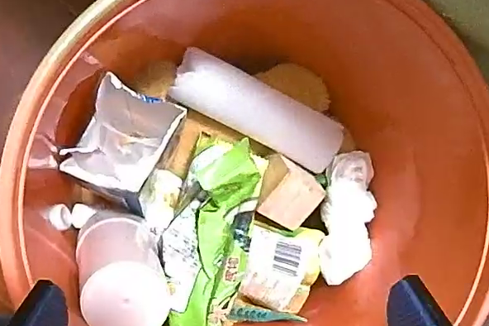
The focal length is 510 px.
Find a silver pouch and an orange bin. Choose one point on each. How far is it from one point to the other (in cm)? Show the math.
Silver pouch: at (123, 137), depth ≈ 25.0 cm
Orange bin: at (440, 83), depth ≈ 24.3 cm
Difference in the image plane ≈ 16.3 cm
Depth difference = 25.0 - 24.3 = 0.7 cm
Distance = sqrt(difference in the image plane^2 + depth difference^2) = sqrt(16.3^2 + 0.7^2) = 16.3 cm
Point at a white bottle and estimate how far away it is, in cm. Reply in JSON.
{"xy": [123, 283], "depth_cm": 23.5}
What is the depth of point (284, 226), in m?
0.336
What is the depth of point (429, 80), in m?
0.249
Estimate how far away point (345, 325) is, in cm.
30.3
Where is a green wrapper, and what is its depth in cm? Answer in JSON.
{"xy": [217, 233], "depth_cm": 27.5}
